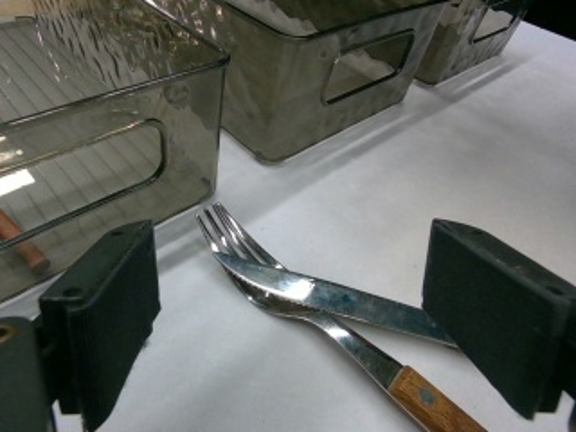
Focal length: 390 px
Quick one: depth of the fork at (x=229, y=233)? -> 184 millimetres
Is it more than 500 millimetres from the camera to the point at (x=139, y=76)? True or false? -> false
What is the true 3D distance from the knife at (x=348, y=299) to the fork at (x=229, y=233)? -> 62 millimetres
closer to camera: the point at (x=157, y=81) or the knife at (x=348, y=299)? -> the point at (x=157, y=81)
